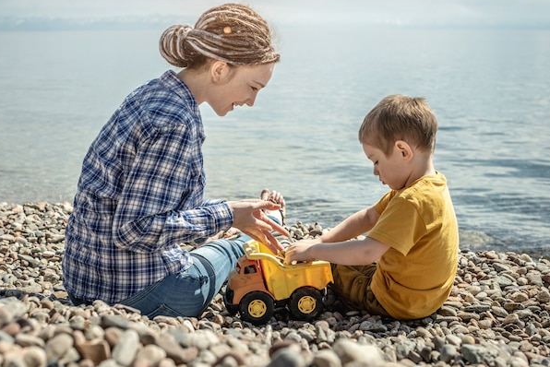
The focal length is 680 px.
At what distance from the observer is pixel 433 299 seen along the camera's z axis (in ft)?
14.1

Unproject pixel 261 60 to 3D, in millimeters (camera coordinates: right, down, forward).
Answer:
(-82, -751, 4176)

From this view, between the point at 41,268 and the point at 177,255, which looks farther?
the point at 41,268

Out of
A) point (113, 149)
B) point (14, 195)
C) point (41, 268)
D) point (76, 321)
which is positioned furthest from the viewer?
point (14, 195)

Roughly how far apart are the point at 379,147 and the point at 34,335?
234cm

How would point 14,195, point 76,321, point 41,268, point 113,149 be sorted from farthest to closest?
point 14,195 > point 41,268 > point 113,149 > point 76,321

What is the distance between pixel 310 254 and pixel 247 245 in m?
0.42

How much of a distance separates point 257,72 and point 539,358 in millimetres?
2268

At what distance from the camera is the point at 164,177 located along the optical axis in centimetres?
379

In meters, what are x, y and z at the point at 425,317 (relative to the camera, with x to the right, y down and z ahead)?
(0.97, 0.86, 4.40)

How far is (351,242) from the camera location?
410 centimetres

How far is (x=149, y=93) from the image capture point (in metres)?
4.00

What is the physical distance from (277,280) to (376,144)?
1.05 meters

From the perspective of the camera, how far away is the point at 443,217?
13.6 ft

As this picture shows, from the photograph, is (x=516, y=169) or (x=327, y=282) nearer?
(x=327, y=282)

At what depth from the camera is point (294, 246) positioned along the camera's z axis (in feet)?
14.1

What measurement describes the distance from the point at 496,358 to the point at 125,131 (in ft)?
7.48

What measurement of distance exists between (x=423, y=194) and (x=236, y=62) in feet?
4.45

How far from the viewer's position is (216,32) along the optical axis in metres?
4.09

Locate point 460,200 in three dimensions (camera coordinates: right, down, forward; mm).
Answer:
(2598, 240, 9610)

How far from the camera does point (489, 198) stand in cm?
965

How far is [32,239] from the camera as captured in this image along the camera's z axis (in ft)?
20.8

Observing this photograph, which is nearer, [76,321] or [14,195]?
[76,321]
